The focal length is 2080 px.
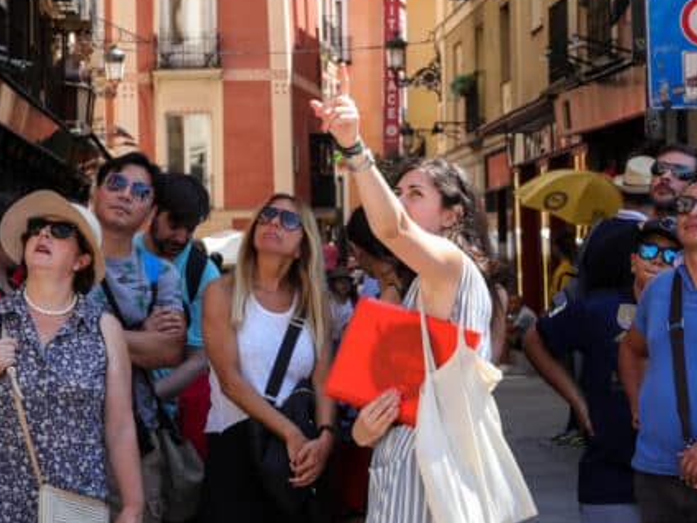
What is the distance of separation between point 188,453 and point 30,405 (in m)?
1.28

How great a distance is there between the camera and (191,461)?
7599mm

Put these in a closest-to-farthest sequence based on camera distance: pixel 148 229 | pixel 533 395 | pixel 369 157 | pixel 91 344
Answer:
pixel 369 157
pixel 91 344
pixel 148 229
pixel 533 395

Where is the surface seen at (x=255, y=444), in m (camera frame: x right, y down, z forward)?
(-0.30, 0.60, 6.81)

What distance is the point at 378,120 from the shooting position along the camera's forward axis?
72.2m

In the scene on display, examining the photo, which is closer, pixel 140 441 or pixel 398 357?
pixel 398 357

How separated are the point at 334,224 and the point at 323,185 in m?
19.0

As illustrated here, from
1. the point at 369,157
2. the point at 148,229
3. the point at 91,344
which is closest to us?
the point at 369,157

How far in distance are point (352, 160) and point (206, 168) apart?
175ft

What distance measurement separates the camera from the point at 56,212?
657 centimetres

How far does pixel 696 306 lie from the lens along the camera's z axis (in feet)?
21.4

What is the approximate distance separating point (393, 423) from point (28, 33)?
2218 centimetres

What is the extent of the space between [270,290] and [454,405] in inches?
54.9

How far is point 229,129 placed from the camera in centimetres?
5843

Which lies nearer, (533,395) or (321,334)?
(321,334)

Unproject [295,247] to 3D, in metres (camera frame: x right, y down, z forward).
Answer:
(-0.18, -0.05, 6.90)

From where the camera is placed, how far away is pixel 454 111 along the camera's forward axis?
4060 centimetres

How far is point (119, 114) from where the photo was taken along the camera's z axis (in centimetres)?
5862

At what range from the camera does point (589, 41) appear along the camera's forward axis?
23.0 m

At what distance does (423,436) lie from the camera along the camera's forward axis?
18.5 ft

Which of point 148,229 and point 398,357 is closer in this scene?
point 398,357

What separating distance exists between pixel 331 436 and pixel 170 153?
52064 millimetres

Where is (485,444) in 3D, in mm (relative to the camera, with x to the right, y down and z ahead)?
(380, 506, 5750)
